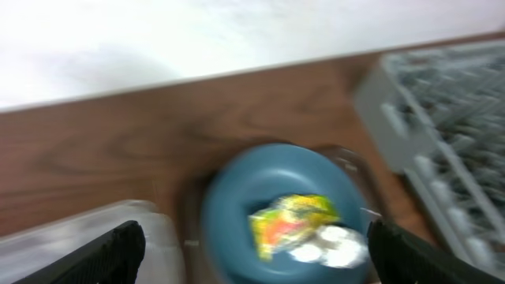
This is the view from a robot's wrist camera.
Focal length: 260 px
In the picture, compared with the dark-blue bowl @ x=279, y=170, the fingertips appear lower.
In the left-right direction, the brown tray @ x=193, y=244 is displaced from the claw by 8 centimeters left.
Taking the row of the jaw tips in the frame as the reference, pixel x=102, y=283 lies below it.
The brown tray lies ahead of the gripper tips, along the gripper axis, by 16 centimeters.
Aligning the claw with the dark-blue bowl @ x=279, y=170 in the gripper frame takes 4 centimeters right and 13 centimeters down.
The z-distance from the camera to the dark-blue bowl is 37 centimeters.
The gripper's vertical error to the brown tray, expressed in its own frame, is 18 centimeters down.
